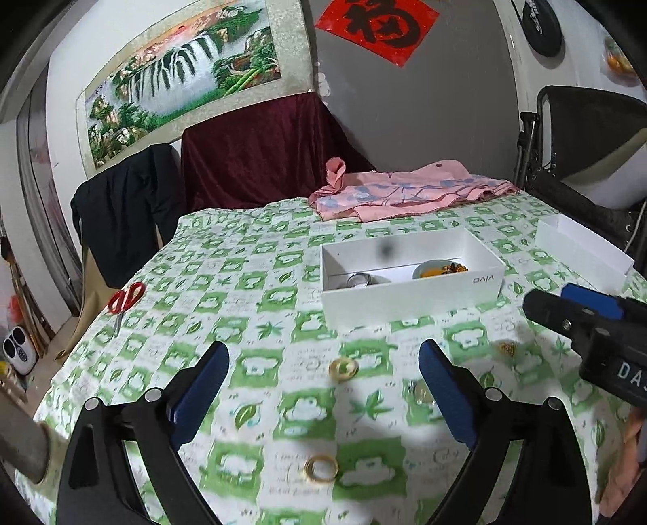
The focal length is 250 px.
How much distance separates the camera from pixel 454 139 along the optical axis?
692 millimetres

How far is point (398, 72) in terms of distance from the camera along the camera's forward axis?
1.937 ft

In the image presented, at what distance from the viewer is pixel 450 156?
72.8cm

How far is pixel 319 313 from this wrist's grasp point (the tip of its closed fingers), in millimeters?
123

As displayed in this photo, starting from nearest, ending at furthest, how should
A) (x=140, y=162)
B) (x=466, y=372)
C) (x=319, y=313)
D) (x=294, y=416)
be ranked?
(x=466, y=372) → (x=294, y=416) → (x=319, y=313) → (x=140, y=162)

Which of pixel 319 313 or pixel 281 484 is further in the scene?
pixel 319 313

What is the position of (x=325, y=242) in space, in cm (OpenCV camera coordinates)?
(0.1, -5.0, 38.7)

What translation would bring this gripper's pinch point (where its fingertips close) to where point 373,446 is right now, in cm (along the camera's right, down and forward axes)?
(3.1, 7.5, 0.0)

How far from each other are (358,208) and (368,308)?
26.8cm

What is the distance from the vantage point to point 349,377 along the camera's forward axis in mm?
181

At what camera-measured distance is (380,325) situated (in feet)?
0.746

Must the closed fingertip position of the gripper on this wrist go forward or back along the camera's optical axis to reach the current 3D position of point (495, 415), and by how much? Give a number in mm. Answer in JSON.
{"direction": "back", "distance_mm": 76}

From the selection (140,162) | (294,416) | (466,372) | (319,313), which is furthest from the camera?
(140,162)

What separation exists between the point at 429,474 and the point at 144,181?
100.1 centimetres

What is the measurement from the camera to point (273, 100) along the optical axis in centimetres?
50.8

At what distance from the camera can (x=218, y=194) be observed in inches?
24.93

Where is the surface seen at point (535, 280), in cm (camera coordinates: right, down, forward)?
(25.9, 0.7, 22.5)

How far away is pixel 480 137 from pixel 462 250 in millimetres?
718

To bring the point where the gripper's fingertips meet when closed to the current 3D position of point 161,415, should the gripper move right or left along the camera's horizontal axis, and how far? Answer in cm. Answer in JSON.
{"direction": "left", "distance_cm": 5.2}

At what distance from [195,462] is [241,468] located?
0.038 meters

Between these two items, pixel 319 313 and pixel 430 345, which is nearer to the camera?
pixel 430 345

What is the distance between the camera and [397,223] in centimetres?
41.5

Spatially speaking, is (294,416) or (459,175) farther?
(459,175)

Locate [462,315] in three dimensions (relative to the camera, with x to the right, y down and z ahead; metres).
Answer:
(0.134, 0.039, 0.215)

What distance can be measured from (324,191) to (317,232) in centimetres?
18.9

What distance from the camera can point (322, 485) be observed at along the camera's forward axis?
11.1 centimetres

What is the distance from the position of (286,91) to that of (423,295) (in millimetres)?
750
